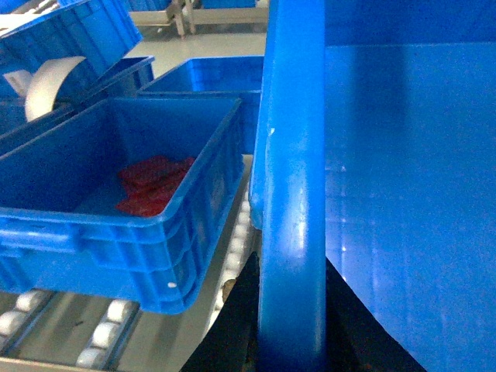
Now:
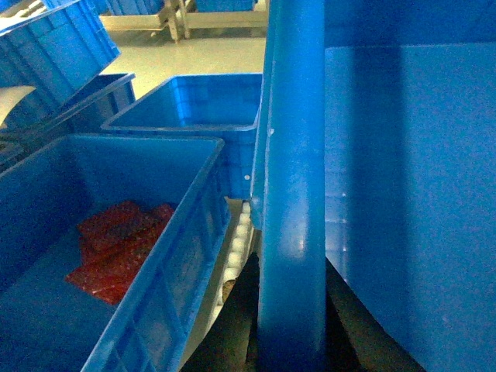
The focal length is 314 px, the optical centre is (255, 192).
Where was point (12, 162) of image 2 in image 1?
[68, 117]
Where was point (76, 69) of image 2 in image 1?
[109, 48]
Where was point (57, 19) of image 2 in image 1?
[95, 5]
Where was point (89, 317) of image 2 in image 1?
hidden
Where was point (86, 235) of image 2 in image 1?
[128, 176]
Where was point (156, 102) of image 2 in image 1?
[176, 79]
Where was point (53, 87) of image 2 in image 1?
[91, 63]
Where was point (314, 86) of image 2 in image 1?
moved
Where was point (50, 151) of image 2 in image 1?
[98, 109]
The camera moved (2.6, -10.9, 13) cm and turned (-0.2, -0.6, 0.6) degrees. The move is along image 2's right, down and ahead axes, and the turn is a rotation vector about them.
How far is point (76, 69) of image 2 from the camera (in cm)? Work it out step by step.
Same point in image 1: (109, 48)
Lens distortion: small
Without the rotation = (109, 48) rotated by (0.2, 0.6, -0.6) degrees = (111, 49)
Shift in x = 111 − 76 = 35 px
Pixels from centre = 111 − 255 = -144 px
Depth = (focal length × move right − pixels from centre × move ahead) ÷ shift = (314 × 2.6 − (-144) × 13) ÷ 35 = (816.4 − (-1872)) ÷ 35 = 2688.4 ÷ 35 = 76.8 cm
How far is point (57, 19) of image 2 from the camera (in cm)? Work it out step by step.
Same point in image 1: (95, 5)
Lens distortion: small
Without the rotation = (95, 5) rotated by (0.2, 0.6, -0.6) degrees = (97, 6)
Shift in x = 97 − 57 = 40 px
Pixels from centre = 97 − 255 = -158 px
Depth = (focal length × move right − pixels from centre × move ahead) ÷ shift = (314 × 2.6 − (-158) × 13) ÷ 40 = (816.4 − (-2054)) ÷ 40 = 2870.4 ÷ 40 = 71.8 cm
